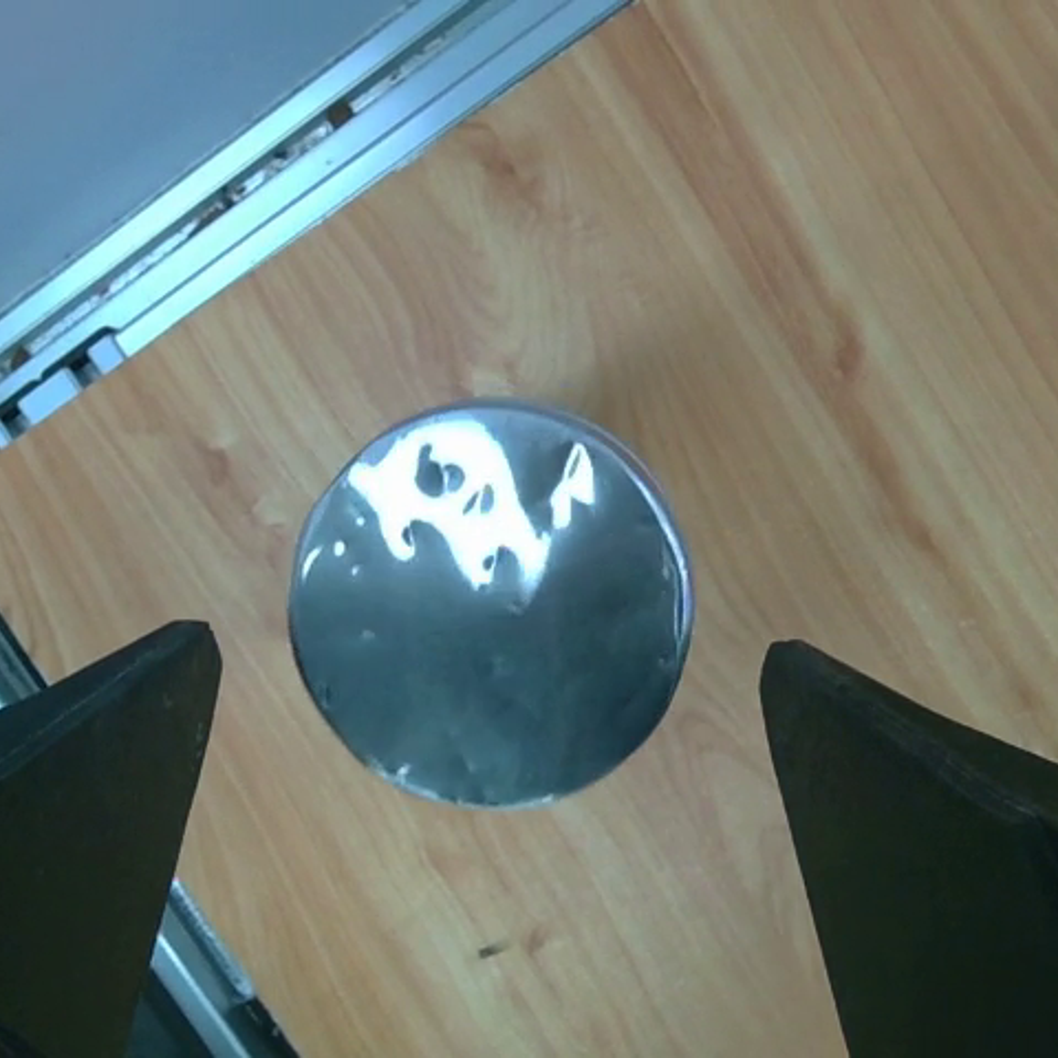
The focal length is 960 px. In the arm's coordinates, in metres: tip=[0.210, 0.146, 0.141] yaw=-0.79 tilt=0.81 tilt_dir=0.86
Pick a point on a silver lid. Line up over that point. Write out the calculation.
Silver lid: pixel (494, 578)
Spot straight below the gripper: (483, 657)
Gap right in the picture ≈ 0.003 m
Gap up in the picture ≈ 0.015 m
Picture right, in the arm's axes = (cos(yaw), sin(yaw)) = (cos(-0.79), sin(-0.79)) = (0.704, -0.710)
Picture up, in the arm's axes = (-sin(yaw), cos(yaw)) = (0.710, 0.704)
Move = gap right × picture right + gap up × picture up = 0.003 × (0.704, -0.710) + 0.015 × (0.710, 0.704) = (0.013, 0.008) m
Goal = tip + move = (0.210, 0.146) + (0.013, 0.008) = (0.223, 0.154) m
Distance to move = √(0.013² + 0.008²) = 0.015 m
Lined up to begin with (within 0.02 m)? 0.015 < 0.02, so yes
